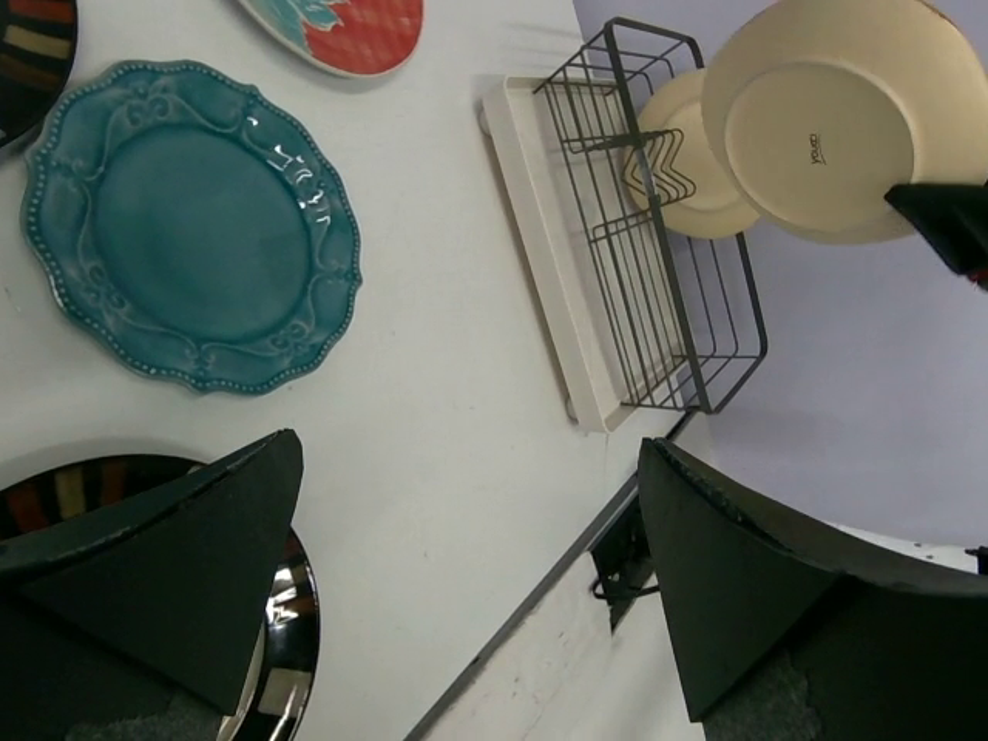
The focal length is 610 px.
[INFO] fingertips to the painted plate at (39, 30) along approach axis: 24.8 centimetres
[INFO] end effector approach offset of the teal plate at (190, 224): 22.3 centimetres
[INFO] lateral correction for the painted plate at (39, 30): Left by 23.0 centimetres
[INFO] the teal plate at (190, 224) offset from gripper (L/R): Left by 18.3 centimetres
